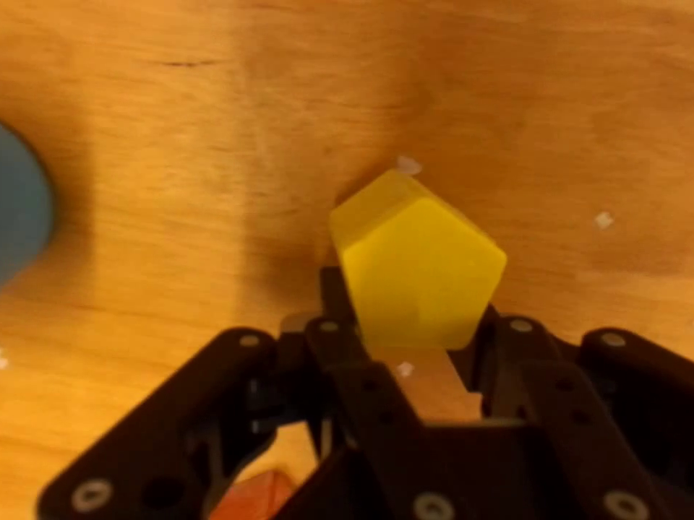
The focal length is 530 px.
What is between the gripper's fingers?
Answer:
A yellow pentagonal block
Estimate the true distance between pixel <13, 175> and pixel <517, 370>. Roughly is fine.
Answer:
Around 0.15 m.
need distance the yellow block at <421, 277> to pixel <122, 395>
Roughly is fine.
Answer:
0.14 m or so.
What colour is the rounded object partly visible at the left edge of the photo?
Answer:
Greyish blue
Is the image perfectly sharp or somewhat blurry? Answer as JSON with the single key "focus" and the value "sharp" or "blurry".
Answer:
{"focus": "blurry"}
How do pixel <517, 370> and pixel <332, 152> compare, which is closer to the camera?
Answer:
Should be pixel <517, 370>.
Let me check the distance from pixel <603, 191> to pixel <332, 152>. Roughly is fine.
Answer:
It comes to 0.09 m.
